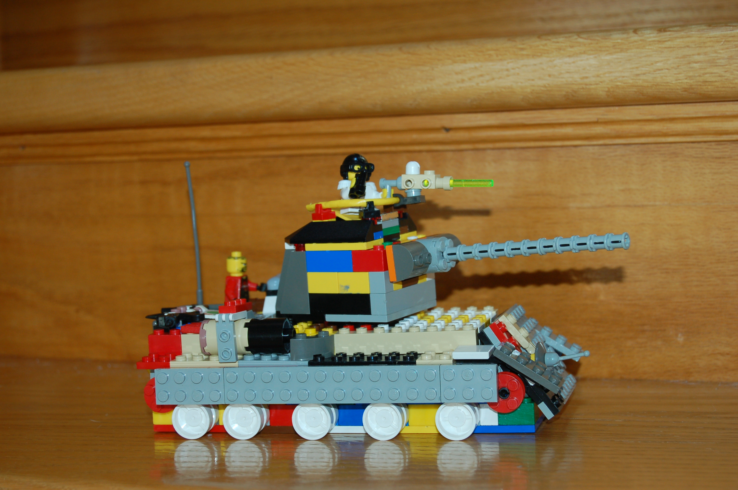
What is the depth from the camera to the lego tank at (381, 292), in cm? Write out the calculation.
Edges: (149, 351), (588, 351)
Physical span parallel to the image plane ≈ 20.1 cm
Span in pixels = 588 - 149 = 439 px
Focal length ≈ 1590 px
Depth = focal length · physical span / span in pixels = 1590 · 20.1 / 439 = 72.8 cm
